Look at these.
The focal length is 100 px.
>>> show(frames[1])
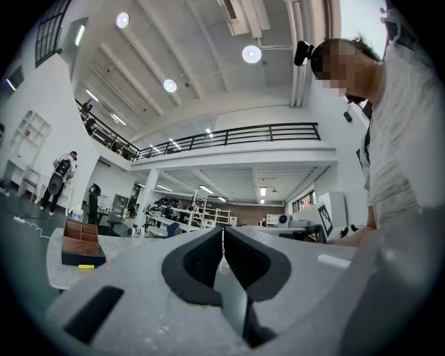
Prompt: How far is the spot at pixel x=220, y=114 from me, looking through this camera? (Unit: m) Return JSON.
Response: {"estimate_m": 4.01}

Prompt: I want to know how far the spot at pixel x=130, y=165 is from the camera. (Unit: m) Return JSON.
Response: {"estimate_m": 4.32}

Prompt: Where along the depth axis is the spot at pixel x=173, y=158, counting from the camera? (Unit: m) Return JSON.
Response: {"estimate_m": 3.20}

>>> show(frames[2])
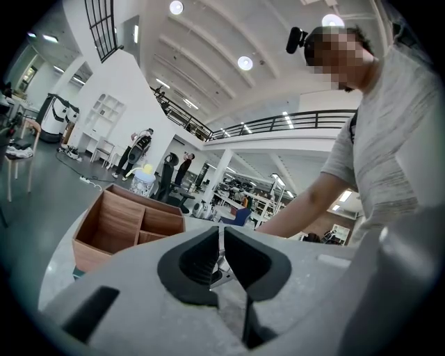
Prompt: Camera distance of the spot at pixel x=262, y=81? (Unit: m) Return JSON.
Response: {"estimate_m": 3.71}

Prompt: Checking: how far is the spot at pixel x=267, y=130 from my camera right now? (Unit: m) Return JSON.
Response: {"estimate_m": 3.06}

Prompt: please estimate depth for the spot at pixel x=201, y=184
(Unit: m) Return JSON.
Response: {"estimate_m": 6.02}

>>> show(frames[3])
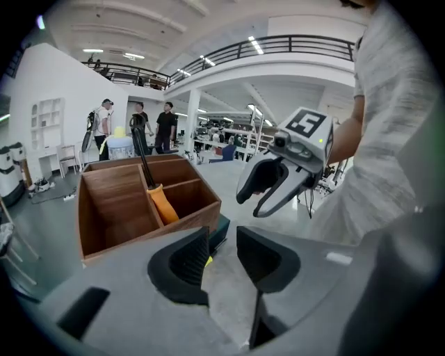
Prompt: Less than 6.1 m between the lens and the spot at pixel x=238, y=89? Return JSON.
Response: {"estimate": true}

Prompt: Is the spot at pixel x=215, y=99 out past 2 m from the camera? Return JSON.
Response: {"estimate": true}

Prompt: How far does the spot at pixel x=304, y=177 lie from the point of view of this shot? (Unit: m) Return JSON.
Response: {"estimate_m": 0.12}

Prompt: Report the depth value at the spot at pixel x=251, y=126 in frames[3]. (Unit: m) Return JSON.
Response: {"estimate_m": 2.10}

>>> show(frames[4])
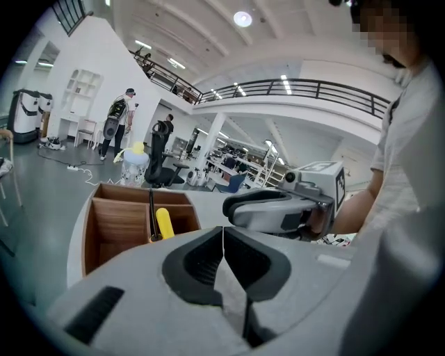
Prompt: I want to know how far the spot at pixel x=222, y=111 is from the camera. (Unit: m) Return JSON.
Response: {"estimate_m": 3.17}

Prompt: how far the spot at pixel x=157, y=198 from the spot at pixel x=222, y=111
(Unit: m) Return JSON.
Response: {"estimate_m": 3.67}

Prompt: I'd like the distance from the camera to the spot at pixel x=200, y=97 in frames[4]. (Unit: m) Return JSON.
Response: {"estimate_m": 4.53}

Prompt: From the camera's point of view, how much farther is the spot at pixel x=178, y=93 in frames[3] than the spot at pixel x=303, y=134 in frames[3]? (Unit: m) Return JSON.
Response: {"estimate_m": 3.00}

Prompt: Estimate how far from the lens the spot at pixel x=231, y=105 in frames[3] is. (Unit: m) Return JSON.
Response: {"estimate_m": 4.56}

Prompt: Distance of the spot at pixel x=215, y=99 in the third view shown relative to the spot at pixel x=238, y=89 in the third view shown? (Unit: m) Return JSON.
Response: {"estimate_m": 1.34}

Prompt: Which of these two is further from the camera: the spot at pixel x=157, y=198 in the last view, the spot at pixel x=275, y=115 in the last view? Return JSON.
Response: {"estimate": "spot at pixel x=275, y=115 in the last view"}

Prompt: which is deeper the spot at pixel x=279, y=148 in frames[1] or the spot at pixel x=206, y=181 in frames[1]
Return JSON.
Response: {"estimate": "spot at pixel x=206, y=181 in frames[1]"}

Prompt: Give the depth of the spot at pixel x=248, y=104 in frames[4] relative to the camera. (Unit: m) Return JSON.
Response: {"estimate_m": 2.52}

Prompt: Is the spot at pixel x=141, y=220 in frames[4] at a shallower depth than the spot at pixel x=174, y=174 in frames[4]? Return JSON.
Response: {"estimate": true}

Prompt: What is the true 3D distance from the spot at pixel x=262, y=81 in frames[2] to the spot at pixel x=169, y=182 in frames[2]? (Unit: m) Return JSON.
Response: {"estimate_m": 5.65}

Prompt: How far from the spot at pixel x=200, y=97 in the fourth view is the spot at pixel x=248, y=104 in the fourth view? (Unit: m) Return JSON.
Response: {"estimate_m": 3.34}

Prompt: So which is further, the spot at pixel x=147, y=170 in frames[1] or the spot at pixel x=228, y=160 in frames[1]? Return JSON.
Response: {"estimate": "spot at pixel x=147, y=170 in frames[1]"}

